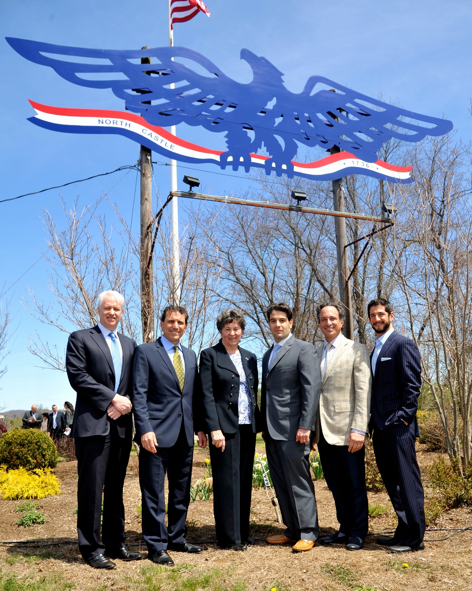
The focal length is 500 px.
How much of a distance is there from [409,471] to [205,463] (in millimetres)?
4545

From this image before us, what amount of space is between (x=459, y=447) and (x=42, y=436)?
6.38m

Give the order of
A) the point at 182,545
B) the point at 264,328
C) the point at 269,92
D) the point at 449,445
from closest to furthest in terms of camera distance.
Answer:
the point at 182,545, the point at 449,445, the point at 269,92, the point at 264,328

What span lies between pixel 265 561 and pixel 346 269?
24.5 feet

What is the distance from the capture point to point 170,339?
162 inches

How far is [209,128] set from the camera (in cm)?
872

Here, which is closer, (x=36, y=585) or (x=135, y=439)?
(x=36, y=585)

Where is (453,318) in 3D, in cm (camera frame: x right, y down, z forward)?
(263, 28, 601)

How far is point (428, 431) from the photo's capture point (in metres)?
9.37

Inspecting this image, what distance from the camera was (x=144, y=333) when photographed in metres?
7.28

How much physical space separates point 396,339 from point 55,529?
12.7 ft

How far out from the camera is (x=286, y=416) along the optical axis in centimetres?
404

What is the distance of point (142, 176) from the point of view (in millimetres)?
7852

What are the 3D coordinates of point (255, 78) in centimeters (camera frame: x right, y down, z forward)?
(37, -410, 940)

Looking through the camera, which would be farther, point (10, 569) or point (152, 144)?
point (152, 144)

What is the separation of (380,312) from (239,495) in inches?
75.5

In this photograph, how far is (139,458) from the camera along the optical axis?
12.5 ft

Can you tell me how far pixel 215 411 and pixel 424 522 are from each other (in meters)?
1.84

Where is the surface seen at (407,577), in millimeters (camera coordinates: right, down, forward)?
(1127, 1849, 3253)

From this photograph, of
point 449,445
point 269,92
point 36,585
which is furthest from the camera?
point 269,92

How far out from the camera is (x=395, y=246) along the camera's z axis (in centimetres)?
627

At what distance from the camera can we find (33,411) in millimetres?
13653
